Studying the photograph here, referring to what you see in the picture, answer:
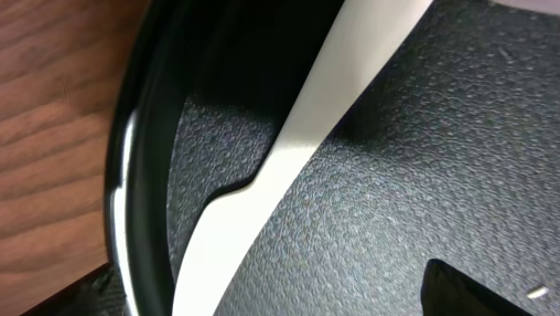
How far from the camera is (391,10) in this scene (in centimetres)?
11.0

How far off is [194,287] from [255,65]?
0.09 metres

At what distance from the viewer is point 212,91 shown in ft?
0.41

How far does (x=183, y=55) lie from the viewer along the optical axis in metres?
0.12

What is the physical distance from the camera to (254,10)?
0.12 m

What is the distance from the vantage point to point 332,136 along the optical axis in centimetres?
12.7

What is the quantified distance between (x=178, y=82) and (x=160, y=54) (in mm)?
11

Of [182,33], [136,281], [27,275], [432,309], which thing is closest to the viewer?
[432,309]

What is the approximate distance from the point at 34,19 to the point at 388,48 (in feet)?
0.41

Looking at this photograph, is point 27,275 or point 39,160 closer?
point 39,160

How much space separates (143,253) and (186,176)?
0.04 meters

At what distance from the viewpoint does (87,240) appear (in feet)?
0.51

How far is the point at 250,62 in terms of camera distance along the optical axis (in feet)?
0.40

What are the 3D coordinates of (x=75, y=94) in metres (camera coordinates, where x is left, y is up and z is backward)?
(0.078, 0.024, -0.134)

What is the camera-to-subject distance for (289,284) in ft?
0.48

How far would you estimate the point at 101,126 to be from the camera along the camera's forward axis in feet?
0.45

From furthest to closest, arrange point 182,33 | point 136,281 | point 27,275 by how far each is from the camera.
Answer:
point 27,275
point 136,281
point 182,33

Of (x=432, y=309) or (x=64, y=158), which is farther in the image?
(x=64, y=158)

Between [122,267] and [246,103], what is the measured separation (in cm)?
7.6

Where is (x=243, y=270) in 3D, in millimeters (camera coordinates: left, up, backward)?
(15, -46, -148)

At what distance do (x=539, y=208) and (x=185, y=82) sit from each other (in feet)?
0.43

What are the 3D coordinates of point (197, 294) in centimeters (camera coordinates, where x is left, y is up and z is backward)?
(3.4, -5.7, -14.8)
